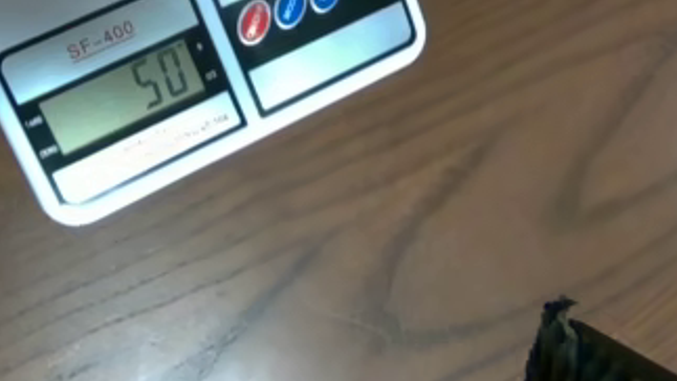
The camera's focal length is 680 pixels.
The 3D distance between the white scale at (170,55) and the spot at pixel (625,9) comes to 20.7 centimeters.
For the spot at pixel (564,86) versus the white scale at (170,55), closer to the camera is the white scale at (170,55).
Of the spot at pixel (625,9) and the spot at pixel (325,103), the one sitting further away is the spot at pixel (625,9).
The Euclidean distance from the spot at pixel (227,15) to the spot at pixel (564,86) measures 15.5 centimeters.
